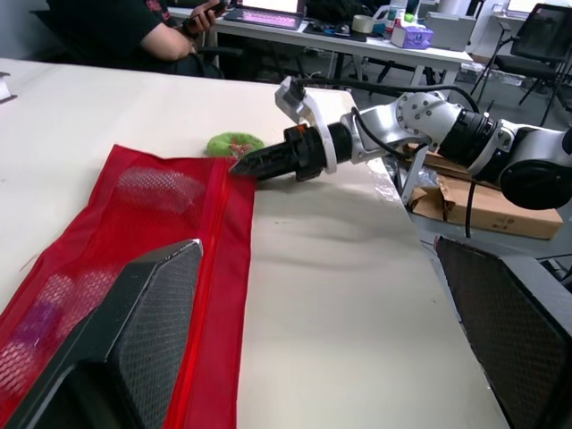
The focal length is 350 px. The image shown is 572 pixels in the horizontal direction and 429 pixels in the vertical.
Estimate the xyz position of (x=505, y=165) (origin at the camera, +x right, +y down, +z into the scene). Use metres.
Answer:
(0.226, -0.053, 0.358)

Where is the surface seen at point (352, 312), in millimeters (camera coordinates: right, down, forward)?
(54, 80, 290)

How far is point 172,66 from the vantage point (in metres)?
0.972

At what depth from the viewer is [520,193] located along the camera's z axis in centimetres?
35.0

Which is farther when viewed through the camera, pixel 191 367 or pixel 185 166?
pixel 185 166

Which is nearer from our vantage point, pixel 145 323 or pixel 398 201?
pixel 145 323

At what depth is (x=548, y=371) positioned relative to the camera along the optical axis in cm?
6.0

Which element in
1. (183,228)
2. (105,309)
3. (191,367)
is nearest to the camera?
(105,309)

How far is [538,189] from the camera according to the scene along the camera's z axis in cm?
33.7

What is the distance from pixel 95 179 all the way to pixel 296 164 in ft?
0.740

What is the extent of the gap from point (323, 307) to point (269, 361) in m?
0.067

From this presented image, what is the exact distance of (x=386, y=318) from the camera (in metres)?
0.289

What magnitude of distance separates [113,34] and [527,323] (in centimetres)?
106.9

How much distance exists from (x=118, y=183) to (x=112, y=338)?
34.5 cm

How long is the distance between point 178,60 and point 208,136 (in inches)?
24.31

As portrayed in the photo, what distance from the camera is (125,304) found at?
6.3 centimetres

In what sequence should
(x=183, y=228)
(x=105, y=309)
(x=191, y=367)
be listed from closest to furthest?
(x=105, y=309), (x=191, y=367), (x=183, y=228)

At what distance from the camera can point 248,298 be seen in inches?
11.31

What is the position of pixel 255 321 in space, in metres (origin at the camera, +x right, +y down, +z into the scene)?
(-0.026, 0.081, 0.271)

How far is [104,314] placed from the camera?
0.062m

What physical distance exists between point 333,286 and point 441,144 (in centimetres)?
20.2

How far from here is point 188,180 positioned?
1.243 ft

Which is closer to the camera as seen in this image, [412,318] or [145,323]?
[145,323]
